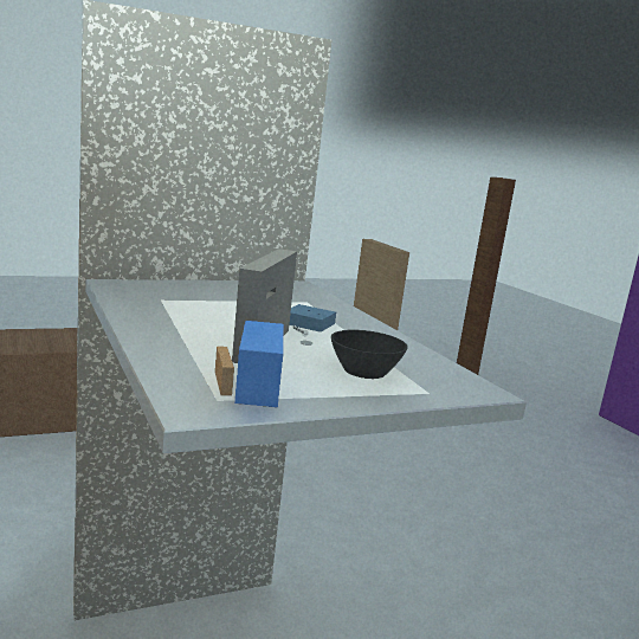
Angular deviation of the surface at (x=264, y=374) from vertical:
0°
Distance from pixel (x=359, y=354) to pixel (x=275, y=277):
0.19 m
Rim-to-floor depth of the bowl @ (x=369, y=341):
0.04 m
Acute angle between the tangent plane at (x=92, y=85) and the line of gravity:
0°
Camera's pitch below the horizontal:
15°
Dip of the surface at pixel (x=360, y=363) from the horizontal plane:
61°
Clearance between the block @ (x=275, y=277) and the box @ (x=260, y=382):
0.01 m
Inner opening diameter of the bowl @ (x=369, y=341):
0.11 m
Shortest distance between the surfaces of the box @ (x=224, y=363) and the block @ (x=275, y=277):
0.05 m
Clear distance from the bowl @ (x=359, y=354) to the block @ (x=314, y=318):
0.14 m
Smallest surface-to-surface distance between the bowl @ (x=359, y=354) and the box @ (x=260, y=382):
0.08 m
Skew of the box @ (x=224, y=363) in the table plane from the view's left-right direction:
76°
